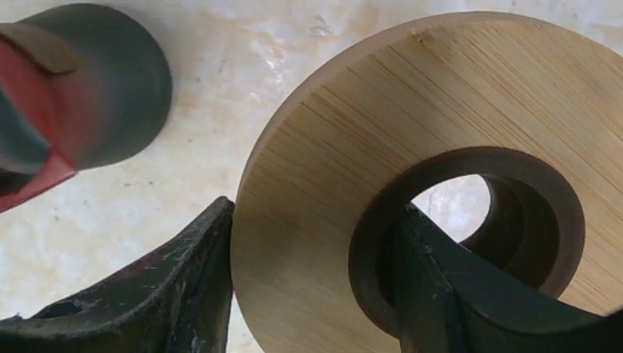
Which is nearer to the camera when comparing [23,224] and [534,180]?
[534,180]

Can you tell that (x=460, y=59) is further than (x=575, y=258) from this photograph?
No

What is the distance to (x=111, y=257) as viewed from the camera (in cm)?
33.5

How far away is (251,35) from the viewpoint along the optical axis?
0.289m

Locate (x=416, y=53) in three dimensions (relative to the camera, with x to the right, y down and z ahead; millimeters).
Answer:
(22, -26, 107)

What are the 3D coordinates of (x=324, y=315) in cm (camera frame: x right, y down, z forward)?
(0.4, 3.5, 13.7)

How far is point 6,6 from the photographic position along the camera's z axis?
0.292m

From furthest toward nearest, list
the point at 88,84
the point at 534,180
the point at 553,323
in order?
1. the point at 88,84
2. the point at 534,180
3. the point at 553,323

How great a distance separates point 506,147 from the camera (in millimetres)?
119

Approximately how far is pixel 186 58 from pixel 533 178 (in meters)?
0.223

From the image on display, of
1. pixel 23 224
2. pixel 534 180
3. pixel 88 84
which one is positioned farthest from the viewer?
pixel 23 224

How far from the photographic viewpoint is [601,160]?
0.122 m

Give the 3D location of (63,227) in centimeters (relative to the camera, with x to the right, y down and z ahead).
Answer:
(-15.3, 3.1, 33.1)

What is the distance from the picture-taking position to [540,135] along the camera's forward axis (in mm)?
118

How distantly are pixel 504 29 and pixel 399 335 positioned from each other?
0.078 metres

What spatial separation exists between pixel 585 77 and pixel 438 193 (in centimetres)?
20.0

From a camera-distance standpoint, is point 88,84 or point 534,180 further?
point 88,84

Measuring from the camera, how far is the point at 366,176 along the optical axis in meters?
0.120

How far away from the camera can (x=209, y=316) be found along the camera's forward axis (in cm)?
10.4

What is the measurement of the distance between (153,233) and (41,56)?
0.155m

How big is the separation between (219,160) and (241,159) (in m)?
0.013

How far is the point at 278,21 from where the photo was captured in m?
0.286

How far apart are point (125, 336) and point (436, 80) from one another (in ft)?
0.256
